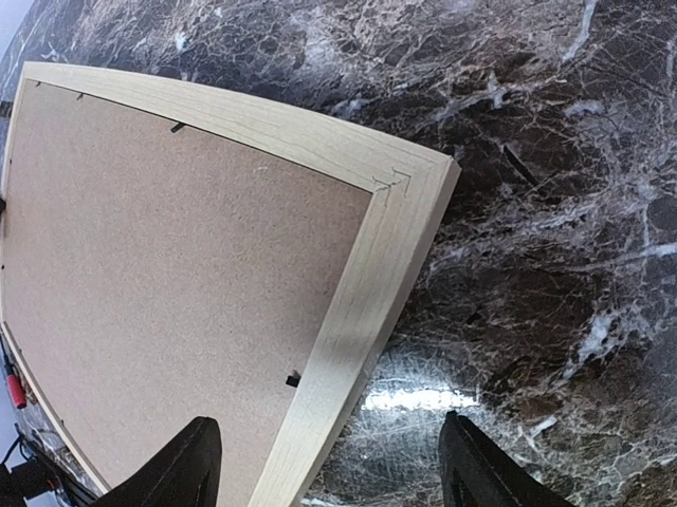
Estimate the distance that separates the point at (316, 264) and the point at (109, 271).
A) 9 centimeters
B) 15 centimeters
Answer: B
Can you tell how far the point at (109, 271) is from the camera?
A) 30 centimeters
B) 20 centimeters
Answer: B
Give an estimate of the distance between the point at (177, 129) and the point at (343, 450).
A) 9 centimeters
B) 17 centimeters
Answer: B
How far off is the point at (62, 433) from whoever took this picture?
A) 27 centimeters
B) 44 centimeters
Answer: A
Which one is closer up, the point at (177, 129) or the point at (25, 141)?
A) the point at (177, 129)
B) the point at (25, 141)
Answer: A
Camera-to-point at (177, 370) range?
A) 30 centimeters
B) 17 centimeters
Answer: B
